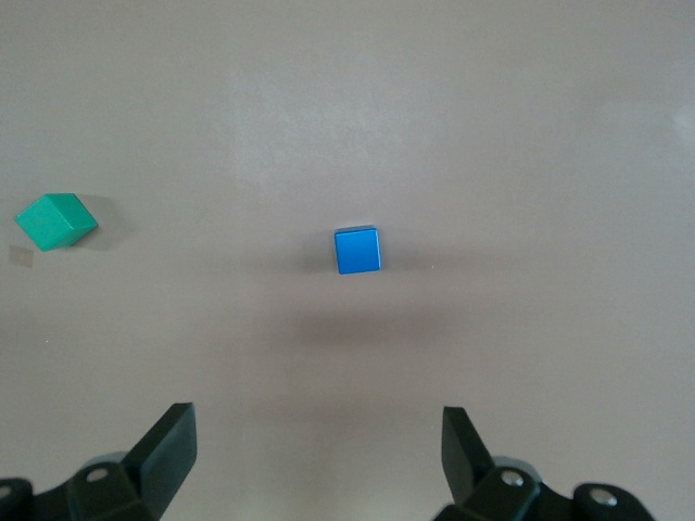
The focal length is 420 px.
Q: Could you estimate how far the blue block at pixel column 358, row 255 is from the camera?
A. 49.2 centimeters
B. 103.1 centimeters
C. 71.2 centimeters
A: A.
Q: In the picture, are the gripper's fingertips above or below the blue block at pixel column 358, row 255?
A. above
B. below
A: B.
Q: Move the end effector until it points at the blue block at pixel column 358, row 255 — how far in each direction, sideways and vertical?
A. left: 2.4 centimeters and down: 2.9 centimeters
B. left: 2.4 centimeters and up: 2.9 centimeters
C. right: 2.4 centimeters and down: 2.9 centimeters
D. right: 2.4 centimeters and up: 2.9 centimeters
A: D.
